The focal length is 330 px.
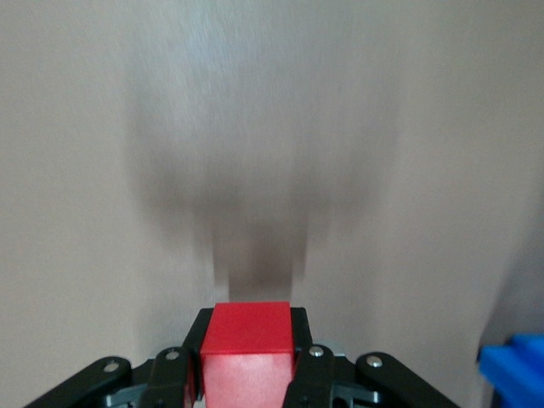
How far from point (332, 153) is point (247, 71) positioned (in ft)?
0.203

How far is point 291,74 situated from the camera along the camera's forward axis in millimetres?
171

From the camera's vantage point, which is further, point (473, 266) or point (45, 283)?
point (473, 266)

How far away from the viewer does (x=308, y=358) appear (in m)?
0.112

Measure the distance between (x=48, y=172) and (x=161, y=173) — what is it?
58mm

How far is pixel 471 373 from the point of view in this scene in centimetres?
21.2

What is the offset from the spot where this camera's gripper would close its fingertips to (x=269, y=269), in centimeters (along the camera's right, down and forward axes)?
(0.8, -2.3, 2.4)

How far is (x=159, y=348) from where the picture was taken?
0.625 ft

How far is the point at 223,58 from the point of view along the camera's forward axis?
16.6 cm

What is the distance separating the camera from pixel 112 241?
0.582ft

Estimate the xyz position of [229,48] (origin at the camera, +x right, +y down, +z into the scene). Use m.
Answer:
(-0.023, -0.080, 0.166)

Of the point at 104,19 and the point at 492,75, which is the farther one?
the point at 492,75

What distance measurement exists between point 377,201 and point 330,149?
4.1cm

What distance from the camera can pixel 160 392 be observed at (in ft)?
0.293

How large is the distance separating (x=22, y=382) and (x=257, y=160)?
18.4 centimetres

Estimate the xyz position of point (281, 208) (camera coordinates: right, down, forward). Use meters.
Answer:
(0.004, 0.002, 0.183)

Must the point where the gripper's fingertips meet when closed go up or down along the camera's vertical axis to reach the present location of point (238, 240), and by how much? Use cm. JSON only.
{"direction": "up", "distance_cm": 4.0}

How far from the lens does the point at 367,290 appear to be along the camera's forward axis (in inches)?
7.70

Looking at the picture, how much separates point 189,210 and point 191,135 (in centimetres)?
4.0

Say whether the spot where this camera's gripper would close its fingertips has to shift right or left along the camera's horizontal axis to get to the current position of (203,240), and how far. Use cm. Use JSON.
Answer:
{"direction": "left", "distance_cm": 2.8}

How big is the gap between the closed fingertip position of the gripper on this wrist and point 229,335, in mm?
41

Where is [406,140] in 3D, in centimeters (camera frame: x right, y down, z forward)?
(7.4, -3.6, 18.2)

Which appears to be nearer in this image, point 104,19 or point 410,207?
point 104,19

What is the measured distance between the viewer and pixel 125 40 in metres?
0.161

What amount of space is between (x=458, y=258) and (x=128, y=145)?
0.653 feet
